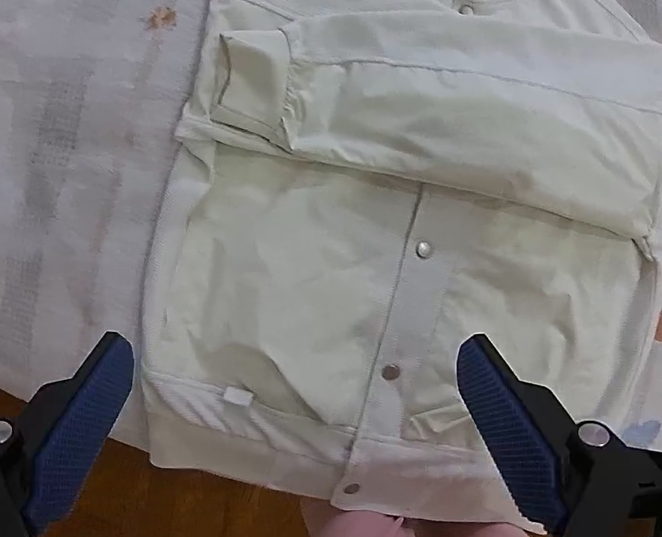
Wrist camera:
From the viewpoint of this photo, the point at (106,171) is 16.2 inches away.
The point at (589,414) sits 15.9 inches from the camera.
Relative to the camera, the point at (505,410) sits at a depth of 3.7 inches.
